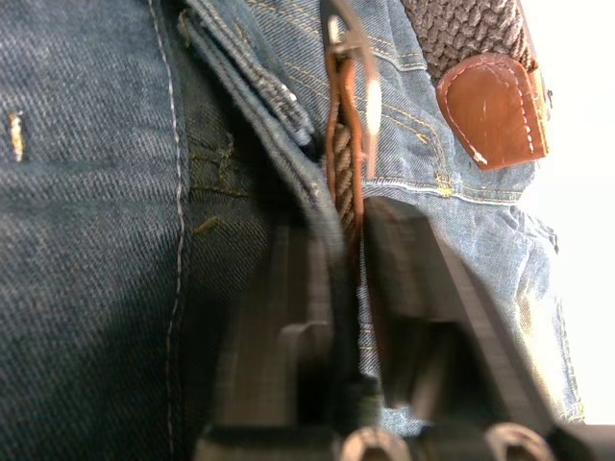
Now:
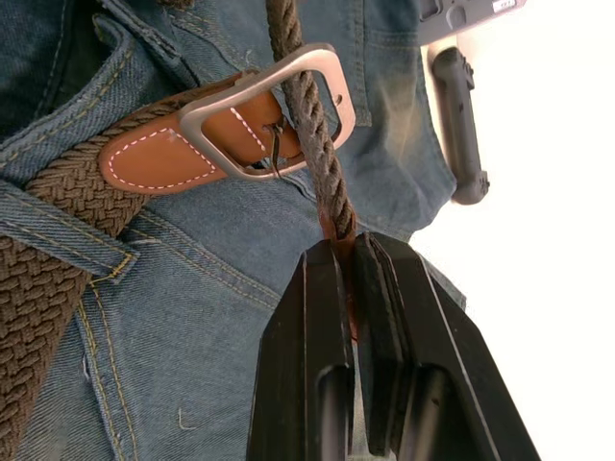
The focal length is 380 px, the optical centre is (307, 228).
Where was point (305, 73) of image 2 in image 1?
moved
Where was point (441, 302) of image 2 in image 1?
on the gripper
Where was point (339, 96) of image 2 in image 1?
moved
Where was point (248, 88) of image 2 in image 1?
moved
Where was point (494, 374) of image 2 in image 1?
on the gripper
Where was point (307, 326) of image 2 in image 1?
on the gripper
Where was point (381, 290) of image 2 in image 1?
on the gripper
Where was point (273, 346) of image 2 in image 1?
on the gripper
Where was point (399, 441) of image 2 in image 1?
on the gripper
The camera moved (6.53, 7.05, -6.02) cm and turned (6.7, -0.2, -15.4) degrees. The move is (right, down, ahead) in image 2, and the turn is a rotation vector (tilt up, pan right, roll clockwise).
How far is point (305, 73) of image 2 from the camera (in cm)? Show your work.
Match in image 1: it moved, so can't triangulate
Depth by eye: about 8.7 cm
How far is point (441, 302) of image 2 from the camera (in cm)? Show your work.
Match in image 1: it moves with the camera, so can't triangulate
Depth by eye: about 6.6 cm
